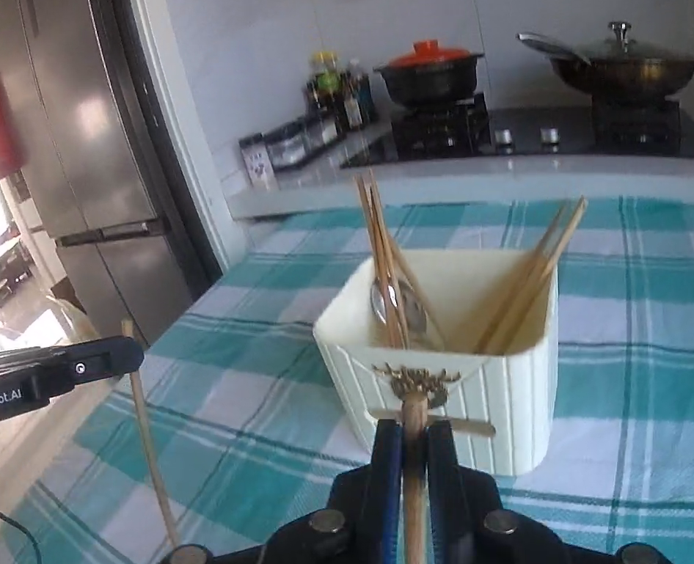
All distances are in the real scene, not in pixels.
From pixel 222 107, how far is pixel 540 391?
0.923 m

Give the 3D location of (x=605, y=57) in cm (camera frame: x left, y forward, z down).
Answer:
(-43.7, 62.9, -41.0)

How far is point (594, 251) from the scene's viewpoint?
0.516 metres

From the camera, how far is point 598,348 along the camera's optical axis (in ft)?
1.237

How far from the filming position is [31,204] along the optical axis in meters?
2.121

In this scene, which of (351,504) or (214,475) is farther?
(214,475)

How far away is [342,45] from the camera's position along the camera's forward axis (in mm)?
1235

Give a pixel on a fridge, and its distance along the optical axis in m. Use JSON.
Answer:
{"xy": [74, 114], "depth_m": 0.995}

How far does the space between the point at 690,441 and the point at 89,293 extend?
178.1 centimetres

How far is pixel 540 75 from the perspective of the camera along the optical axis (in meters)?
1.040

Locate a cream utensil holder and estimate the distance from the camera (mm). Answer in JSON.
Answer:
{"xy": [513, 392], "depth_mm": 253}

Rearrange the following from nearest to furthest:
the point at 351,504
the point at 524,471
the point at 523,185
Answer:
the point at 351,504
the point at 524,471
the point at 523,185

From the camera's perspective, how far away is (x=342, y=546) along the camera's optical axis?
75 mm

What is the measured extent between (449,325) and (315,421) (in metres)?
0.156

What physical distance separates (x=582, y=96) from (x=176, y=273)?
45.66 inches

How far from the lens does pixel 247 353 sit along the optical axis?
1.766 ft

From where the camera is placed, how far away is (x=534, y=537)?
0.068 m

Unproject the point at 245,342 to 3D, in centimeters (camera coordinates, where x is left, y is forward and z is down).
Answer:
(13.0, 55.9, 7.5)

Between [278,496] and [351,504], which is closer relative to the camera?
[351,504]
